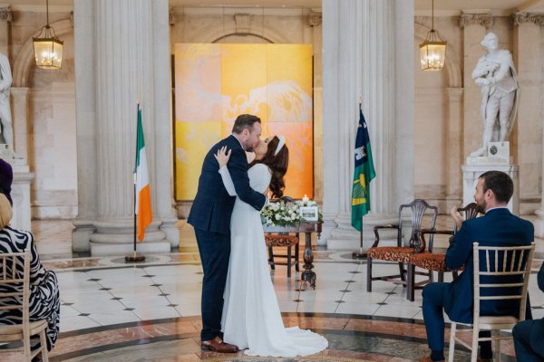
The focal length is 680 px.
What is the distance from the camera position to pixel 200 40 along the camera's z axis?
56.2 ft

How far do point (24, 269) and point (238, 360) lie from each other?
1729 mm

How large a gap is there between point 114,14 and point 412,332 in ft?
22.7

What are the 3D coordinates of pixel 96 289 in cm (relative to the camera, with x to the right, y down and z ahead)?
(-196, 121, 766)

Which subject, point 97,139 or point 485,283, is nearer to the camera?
point 485,283

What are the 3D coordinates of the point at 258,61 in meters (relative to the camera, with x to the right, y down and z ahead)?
(-0.31, -2.83, 16.09)

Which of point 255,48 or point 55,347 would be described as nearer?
point 55,347

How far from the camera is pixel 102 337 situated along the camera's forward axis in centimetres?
558

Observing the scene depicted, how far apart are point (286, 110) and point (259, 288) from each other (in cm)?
1172

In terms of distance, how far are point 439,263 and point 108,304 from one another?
3.26 meters

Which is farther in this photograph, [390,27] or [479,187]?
[390,27]

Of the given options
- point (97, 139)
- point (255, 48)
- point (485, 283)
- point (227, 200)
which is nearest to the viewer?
point (485, 283)

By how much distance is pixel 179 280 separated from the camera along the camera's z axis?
8172mm

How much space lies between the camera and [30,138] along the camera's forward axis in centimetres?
1720

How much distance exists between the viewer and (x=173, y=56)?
16.3 metres

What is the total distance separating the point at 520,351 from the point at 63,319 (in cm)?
417

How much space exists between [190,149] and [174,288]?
8.54m

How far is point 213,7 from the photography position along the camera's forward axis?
1703cm

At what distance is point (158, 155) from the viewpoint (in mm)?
10828

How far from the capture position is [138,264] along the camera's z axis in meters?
9.31

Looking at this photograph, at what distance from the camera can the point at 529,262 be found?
13.8 feet

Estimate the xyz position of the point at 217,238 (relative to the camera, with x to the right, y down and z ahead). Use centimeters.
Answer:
(-40, 42, 497)

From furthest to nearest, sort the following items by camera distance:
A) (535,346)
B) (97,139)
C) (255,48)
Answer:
(255,48) > (97,139) > (535,346)
